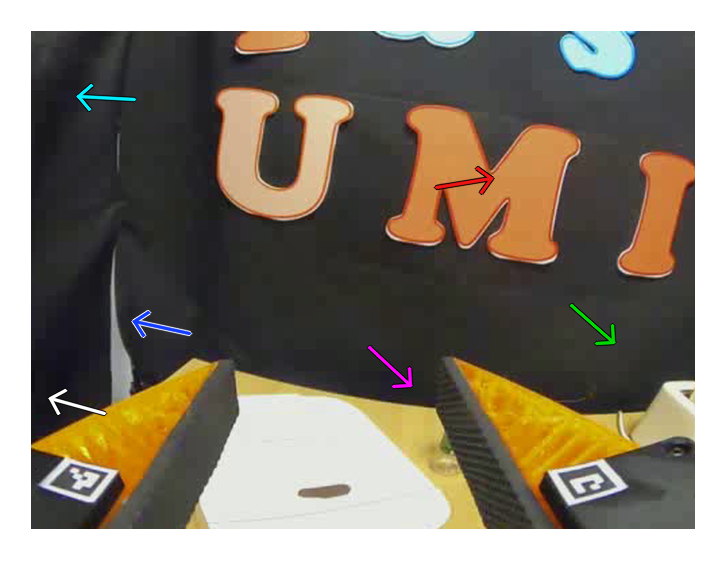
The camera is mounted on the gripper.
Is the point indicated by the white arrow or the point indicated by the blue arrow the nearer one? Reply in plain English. Pretty sure it's the point indicated by the white arrow.
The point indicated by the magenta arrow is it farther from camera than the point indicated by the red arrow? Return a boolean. true
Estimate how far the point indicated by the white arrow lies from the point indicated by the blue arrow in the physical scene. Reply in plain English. Best guess: 35.2 cm.
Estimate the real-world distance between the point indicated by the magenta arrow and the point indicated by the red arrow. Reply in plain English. Around 54.2 cm.
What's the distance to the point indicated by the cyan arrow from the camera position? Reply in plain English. 72.5 cm, roughly.
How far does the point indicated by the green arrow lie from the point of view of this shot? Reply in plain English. Approximately 86.5 cm.
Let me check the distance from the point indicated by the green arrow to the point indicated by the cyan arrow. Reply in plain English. roughly 136.3 cm
